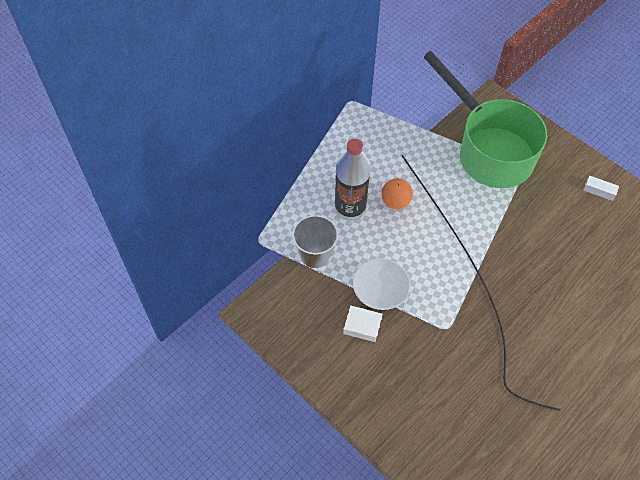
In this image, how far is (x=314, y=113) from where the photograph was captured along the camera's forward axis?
2038mm

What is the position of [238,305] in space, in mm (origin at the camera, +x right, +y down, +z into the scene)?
(-160, 129, 1488)

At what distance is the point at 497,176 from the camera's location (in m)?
1.60

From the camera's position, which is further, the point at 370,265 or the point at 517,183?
the point at 517,183

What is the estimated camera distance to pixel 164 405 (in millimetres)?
2127

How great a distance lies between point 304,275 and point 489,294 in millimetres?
369

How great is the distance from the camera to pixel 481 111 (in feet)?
5.41

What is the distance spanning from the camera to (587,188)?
1622 mm

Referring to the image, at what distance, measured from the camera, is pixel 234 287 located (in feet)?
7.60

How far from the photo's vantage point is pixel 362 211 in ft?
5.17

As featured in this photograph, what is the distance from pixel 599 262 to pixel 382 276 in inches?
17.55

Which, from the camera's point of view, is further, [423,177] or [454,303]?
[423,177]

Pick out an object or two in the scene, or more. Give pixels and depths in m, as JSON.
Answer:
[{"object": "block", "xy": [601, 188], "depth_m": 1.609}]

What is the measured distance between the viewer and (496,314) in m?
1.48

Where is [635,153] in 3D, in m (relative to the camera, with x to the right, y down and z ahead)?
(1.078, -0.296, 2.587)

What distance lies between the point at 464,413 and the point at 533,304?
27.1 centimetres

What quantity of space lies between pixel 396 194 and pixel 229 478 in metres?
0.96

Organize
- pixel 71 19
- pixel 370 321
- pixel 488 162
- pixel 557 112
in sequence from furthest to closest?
pixel 557 112 > pixel 488 162 > pixel 370 321 > pixel 71 19
